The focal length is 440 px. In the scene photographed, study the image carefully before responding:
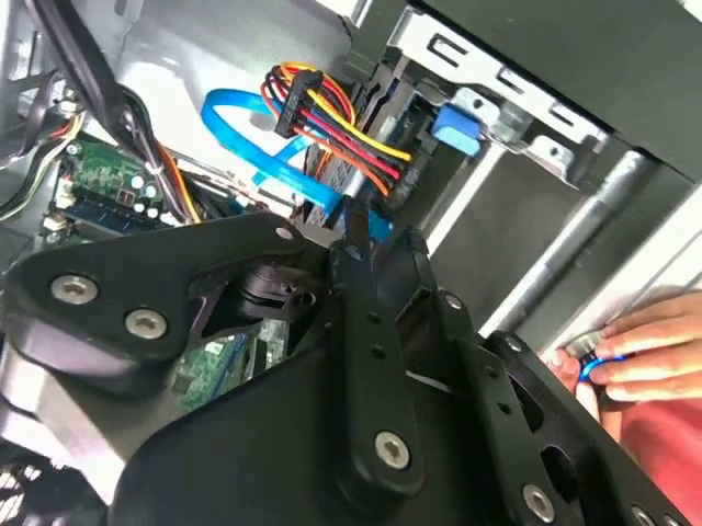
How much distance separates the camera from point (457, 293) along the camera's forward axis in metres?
0.251

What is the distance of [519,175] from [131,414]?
22.5cm

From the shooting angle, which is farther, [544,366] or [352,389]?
[544,366]

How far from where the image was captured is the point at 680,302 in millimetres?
397

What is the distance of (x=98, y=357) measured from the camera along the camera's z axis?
6.1 centimetres

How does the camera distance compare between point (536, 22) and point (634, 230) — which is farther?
point (634, 230)

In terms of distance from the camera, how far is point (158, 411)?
0.067 m

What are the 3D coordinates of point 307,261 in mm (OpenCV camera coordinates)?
(-10, 0, 111)

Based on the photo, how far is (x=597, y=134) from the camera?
0.146 metres

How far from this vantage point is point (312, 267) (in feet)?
0.366

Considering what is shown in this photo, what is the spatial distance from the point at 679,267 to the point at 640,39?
0.351m

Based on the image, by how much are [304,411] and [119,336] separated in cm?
3.1

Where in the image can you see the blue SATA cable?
(251, 153)

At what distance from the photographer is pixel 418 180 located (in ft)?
0.537

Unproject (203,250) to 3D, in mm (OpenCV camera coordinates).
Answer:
(-30, -2, 89)

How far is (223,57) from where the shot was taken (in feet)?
0.902

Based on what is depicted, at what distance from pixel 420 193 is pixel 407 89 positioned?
0.128 ft
